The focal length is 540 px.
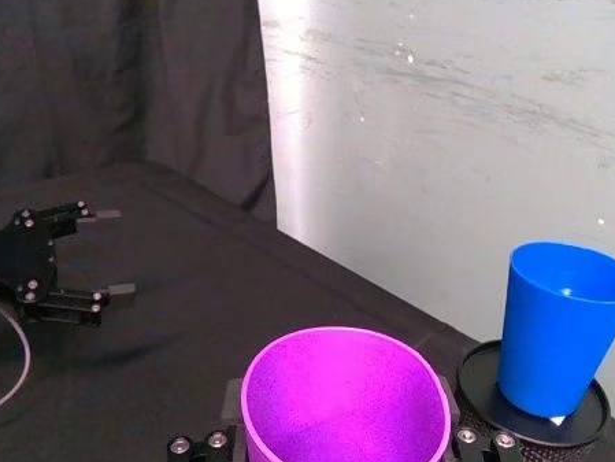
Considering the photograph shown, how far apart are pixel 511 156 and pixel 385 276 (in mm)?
343

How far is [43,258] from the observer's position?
1.254ft

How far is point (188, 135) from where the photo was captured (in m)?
0.928

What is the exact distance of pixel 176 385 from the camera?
43.8cm

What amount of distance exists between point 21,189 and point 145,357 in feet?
1.424

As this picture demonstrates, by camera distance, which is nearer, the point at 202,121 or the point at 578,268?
the point at 578,268

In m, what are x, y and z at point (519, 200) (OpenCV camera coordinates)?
(0.287, -0.041, 0.734)

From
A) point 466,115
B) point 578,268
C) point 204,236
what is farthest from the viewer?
point 466,115

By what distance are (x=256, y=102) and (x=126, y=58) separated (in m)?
0.226

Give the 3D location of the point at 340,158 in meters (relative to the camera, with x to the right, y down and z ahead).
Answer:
(0.060, -0.133, 0.986)

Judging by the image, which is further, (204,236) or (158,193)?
(158,193)

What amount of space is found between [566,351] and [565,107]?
1.547ft

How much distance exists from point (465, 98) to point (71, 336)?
1.910 ft

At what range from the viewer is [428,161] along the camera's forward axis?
835 mm

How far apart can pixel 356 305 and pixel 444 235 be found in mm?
348

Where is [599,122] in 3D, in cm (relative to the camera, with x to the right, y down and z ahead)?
(33.9, -12.6, 62.7)

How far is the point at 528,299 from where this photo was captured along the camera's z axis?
272 millimetres

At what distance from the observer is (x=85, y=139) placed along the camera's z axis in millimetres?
836

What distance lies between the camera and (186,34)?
86.5 cm

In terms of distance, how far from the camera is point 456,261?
848mm

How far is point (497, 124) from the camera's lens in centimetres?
72.6

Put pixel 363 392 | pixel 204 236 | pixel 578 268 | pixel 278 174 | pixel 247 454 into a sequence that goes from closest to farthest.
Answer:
pixel 247 454 < pixel 363 392 < pixel 578 268 < pixel 204 236 < pixel 278 174

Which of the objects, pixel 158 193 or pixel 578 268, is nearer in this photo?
pixel 578 268
